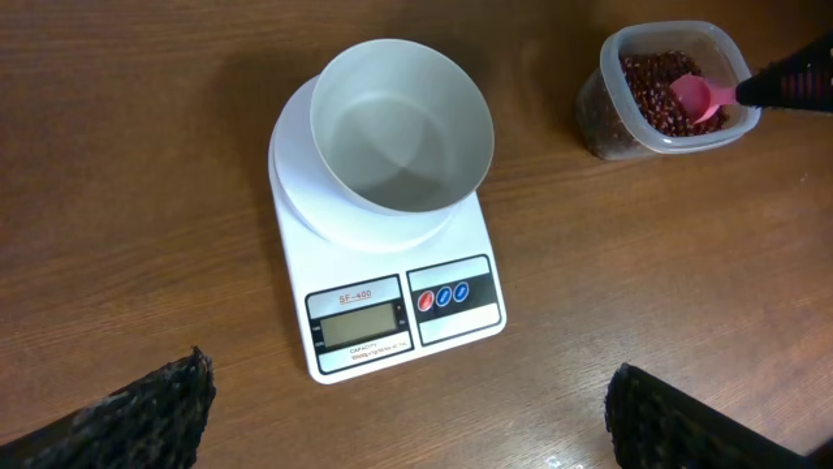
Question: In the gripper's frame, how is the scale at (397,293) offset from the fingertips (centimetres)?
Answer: 1.3 centimeters left, then 10.0 centimeters down, then 18.5 centimeters forward

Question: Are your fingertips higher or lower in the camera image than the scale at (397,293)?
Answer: lower

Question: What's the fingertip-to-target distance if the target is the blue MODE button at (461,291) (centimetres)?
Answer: 22.9 centimeters

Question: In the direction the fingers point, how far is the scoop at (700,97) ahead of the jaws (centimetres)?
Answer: 33.2 centimeters

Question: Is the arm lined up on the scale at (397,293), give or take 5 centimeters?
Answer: nope

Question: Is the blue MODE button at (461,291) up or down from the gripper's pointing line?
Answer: down

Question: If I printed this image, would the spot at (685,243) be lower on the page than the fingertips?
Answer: nope

